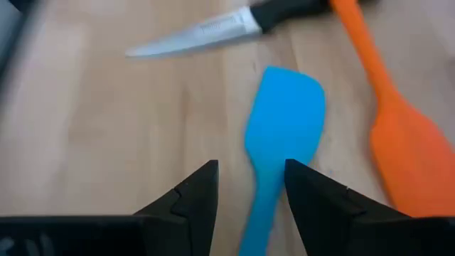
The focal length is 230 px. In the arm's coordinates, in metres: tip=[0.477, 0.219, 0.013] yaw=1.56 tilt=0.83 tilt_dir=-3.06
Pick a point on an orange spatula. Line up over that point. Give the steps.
Orange spatula: pixel (413, 152)
Going straight down, the gripper lands at: (251, 166)
Error right in the image ≈ 0.075 m
Error up in the image ≈ 0.004 m
Image right, in the arm's axes = (cos(yaw), sin(yaw)) = (cos(1.56), sin(1.56)) = (0.011, 1.000)
Image up, in the arm's axes = (-sin(yaw), cos(yaw)) = (-1.000, 0.011)
Move = error right × image right + error up × image up = 0.075 × (0.011, 1.000) + 0.004 × (-1.000, 0.011) = (-0.003, 0.075) m
Target = tip + move = (0.477, 0.219) + (-0.003, 0.075) = (0.474, 0.294) m
Distance to move = √((-0.003)² + 0.075²) = 0.075 m
Lined up to begin with (within 0.02 m)? 0.075 ≥ 0.02, so no
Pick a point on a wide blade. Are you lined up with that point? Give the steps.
Wide blade: pixel (234, 25)
Going straight down, the gripper lands at: (251, 166)
Error right in the image ≈ -0.007 m
Error up in the image ≈ 0.087 m
Image right, in the arm's axes = (cos(yaw), sin(yaw)) = (cos(1.56), sin(1.56)) = (0.011, 1.000)
Image up, in the arm's axes = (-sin(yaw), cos(yaw)) = (-1.000, 0.011)
Move = error right × image right + error up × image up = -0.007 × (0.011, 1.000) + 0.087 × (-1.000, 0.011) = (-0.087, -0.006) m
Target = tip + move = (0.477, 0.219) + (-0.087, -0.006) = (0.390, 0.213) m
Distance to move = √((-0.087)² + (-0.006)²) = 0.087 m
Lined up (within 0.02 m)? 0.087 ≥ 0.02, so no
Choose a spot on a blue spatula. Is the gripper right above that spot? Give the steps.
Blue spatula: pixel (286, 117)
Going straight down, the gripper lands at: (251, 166)
Error right in the image ≈ 0.019 m
Error up in the image ≈ 0.023 m
Image right, in the arm's axes = (cos(yaw), sin(yaw)) = (cos(1.56), sin(1.56)) = (0.011, 1.000)
Image up, in the arm's axes = (-sin(yaw), cos(yaw)) = (-1.000, 0.011)
Move = error right × image right + error up × image up = 0.019 × (0.011, 1.000) + 0.023 × (-1.000, 0.011) = (-0.023, 0.019) m
Target = tip + move = (0.477, 0.219) + (-0.023, 0.019) = (0.454, 0.238) m
Distance to move = √((-0.023)² + 0.019²) = 0.030 m
Lined up (within 0.02 m)? 0.030 ≥ 0.02, so no
